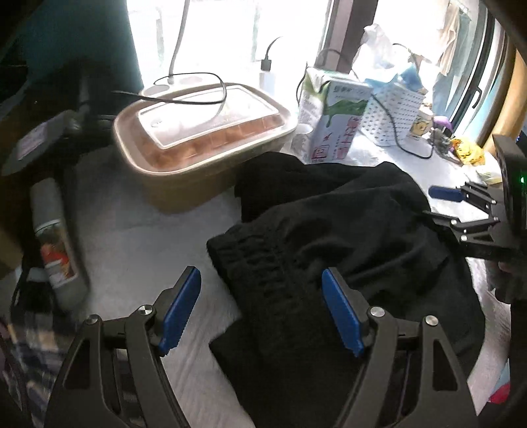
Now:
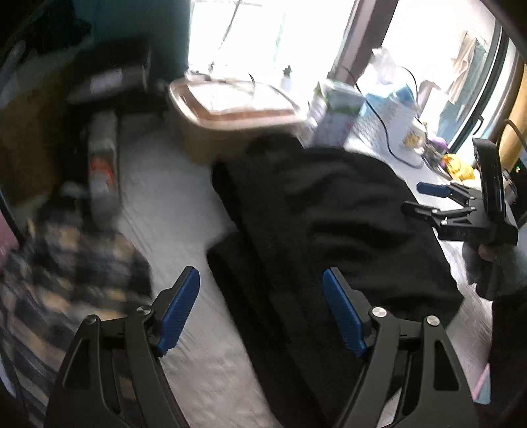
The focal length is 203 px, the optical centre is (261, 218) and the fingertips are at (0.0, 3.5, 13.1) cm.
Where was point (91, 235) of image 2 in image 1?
[67, 335]
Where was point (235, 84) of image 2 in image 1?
[198, 96]
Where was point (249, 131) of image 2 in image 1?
[226, 160]
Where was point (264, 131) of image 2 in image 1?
[247, 154]
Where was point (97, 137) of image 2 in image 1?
[40, 215]
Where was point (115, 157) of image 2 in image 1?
[65, 236]
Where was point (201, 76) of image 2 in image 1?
[158, 88]
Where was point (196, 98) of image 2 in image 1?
[147, 132]
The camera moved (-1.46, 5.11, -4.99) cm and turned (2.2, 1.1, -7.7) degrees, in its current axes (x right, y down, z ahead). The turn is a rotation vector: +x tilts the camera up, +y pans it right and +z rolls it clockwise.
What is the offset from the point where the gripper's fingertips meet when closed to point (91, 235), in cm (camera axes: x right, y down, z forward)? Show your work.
Same point in image 1: (67, 335)
Lens distortion: too large to triangulate
Estimated depth ≈ 11.7 cm
Right of the camera ≈ -13.3 cm
Down from the camera ≈ 1.4 cm
From the fingertips = (right, down, depth) - fingertips = (-13.3, 1.4, 11.7) - (0.0, 3.5, 13.1) = (-13.3, -2.1, -1.4) cm
Between the fingers? no
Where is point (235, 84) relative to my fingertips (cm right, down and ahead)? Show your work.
Same point in image 1: (198, 96)
Lens distortion: significant, but it mostly cancels in the depth
Without the rotation = (198, 96) rotated by (-2.2, -1.1, 7.7) degrees = (211, 98)
Shift in x = 211 - 235 = -24 px
Pixels from centre = 211 - 261 = -50 px
Depth = (focal length × move right - pixels from centre × move ahead) / shift = (203 × (-1.46) - (-50) × (-4.99)) / (-24) = (-296.38 - 249.5) / (-24) = -545.88 / (-24) = 22.7 cm
Right of the camera ≈ -3.5 cm
Down from the camera ≈ -17.8 cm
From the fingertips = (right, down, depth) - fingertips = (-3.5, -17.8, 22.7) - (0.0, 3.5, 13.1) = (-3.5, -21.3, 9.6) cm
Between the fingers? no
